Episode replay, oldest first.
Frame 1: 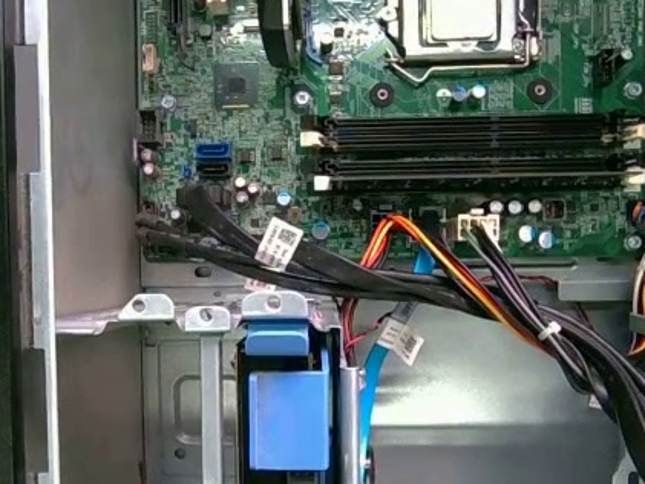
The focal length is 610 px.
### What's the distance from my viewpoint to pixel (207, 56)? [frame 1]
30.4 cm

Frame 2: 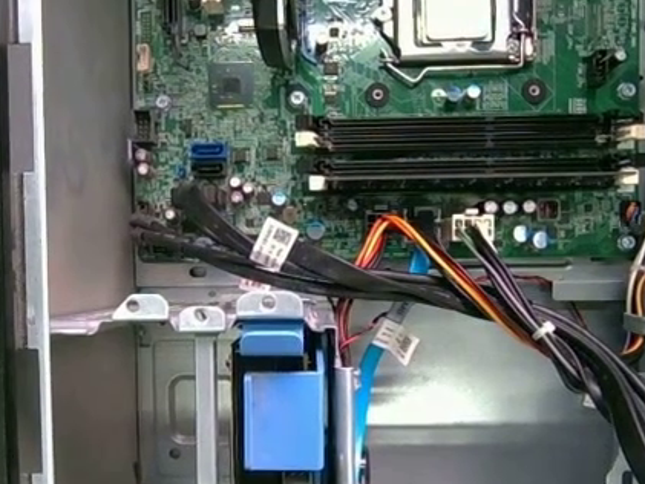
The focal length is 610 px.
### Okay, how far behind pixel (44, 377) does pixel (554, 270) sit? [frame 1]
16.0 cm

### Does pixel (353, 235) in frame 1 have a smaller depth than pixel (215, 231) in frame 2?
no

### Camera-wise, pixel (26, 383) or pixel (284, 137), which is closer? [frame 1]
pixel (26, 383)

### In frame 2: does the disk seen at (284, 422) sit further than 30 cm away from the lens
no

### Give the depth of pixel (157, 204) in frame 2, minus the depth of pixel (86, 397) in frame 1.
6.8 cm

